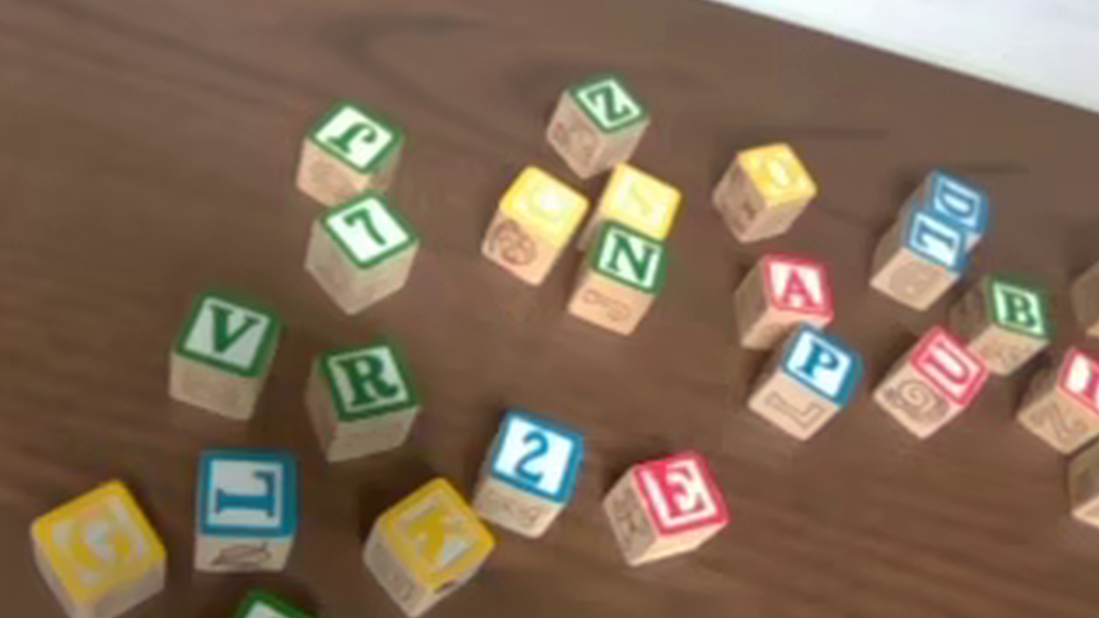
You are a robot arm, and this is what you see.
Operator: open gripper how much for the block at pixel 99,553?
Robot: roughly 3.2 centimetres
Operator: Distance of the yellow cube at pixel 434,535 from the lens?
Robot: Roughly 37.5 centimetres from the viewpoint.
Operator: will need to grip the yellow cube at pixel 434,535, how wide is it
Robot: Probably around 4.0 centimetres.
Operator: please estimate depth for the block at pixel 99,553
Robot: Approximately 34.2 centimetres.
